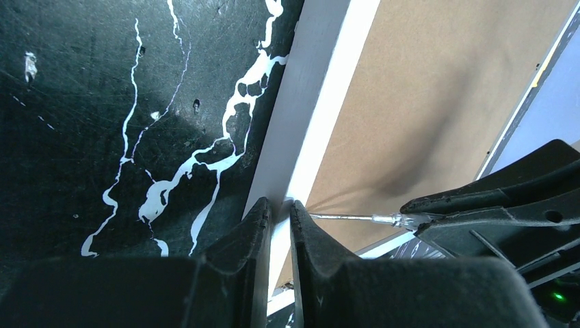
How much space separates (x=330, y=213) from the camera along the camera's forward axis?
0.676ft

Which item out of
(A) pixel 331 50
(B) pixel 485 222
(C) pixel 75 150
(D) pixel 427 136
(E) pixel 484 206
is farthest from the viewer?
(D) pixel 427 136

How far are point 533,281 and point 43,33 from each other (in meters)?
0.287

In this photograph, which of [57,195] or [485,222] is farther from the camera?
[485,222]

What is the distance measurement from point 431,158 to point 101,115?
278 mm

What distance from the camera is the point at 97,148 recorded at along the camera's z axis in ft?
0.328

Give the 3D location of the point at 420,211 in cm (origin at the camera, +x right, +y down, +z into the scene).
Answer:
(9.2, 3.0, 19.8)

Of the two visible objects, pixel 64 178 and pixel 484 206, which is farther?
pixel 484 206

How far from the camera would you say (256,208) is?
0.122 metres

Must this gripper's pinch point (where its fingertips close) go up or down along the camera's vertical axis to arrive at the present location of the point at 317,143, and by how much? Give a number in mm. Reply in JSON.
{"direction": "up", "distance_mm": 29}

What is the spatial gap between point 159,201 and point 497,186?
210 millimetres

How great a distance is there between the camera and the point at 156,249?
13.7 centimetres

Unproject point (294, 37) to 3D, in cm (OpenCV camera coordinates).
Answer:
(0.4, -5.8, 13.2)

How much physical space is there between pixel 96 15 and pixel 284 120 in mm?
80

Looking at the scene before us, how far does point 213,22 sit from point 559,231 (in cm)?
23.3

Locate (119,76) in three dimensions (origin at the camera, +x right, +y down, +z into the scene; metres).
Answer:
(-0.053, -0.029, 0.095)

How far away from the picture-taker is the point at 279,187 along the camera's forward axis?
144 millimetres

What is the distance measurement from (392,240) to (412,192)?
2.09 inches

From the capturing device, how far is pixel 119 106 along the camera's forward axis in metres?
0.099

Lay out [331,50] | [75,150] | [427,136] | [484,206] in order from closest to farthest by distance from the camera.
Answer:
1. [75,150]
2. [331,50]
3. [484,206]
4. [427,136]

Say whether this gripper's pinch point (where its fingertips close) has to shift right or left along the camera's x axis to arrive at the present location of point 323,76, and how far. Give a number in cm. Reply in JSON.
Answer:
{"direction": "right", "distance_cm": 1.8}

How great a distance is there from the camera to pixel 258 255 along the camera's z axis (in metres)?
0.078

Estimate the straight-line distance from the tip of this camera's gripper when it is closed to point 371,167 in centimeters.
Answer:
9.5

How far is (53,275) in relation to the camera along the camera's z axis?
0.032m

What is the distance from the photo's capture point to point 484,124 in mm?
356

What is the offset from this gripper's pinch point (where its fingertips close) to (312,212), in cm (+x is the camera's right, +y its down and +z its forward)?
(2.0, 1.1, 4.2)

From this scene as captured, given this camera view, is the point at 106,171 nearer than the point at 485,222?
Yes
